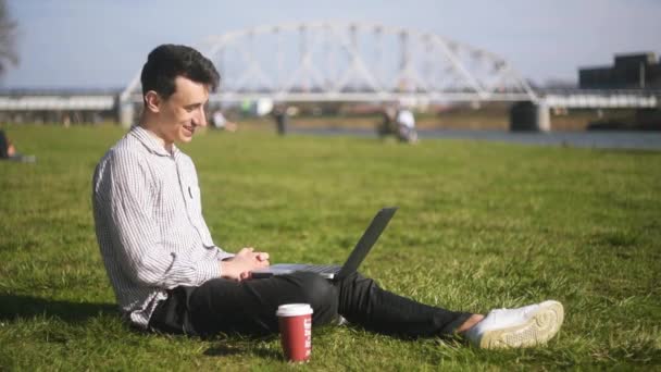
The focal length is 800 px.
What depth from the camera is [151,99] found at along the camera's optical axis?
360 centimetres

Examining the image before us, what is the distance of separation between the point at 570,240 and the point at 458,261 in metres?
1.56

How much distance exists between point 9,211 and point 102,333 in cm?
570

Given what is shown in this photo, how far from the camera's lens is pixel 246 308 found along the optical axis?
11.9ft

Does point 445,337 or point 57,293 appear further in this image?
point 57,293

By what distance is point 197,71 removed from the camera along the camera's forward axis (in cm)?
357

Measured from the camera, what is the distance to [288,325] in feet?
10.6

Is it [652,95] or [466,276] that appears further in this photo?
[652,95]

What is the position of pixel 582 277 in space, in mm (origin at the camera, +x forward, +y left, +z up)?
(5438, -1713, -625)

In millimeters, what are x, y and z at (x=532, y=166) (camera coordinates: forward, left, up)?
(17141, -4326, 408)

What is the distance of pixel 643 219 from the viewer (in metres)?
8.41

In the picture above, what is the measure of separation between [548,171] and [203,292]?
1305 cm

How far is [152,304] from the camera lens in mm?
3734

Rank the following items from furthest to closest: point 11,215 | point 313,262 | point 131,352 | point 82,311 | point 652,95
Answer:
point 652,95 > point 11,215 > point 313,262 > point 82,311 > point 131,352

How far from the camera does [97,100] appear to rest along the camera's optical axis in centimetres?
7975

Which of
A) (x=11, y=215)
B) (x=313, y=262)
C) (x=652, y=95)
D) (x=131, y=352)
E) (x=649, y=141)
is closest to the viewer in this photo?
(x=131, y=352)

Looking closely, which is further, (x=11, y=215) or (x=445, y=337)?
(x=11, y=215)

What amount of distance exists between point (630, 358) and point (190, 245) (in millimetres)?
1991

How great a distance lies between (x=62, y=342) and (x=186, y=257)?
79cm

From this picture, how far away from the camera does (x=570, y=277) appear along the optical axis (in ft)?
17.8

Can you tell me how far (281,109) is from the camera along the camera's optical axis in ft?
211

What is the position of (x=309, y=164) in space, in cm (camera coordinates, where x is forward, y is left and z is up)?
(1936, 51, 51)

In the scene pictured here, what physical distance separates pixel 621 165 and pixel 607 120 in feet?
26.8
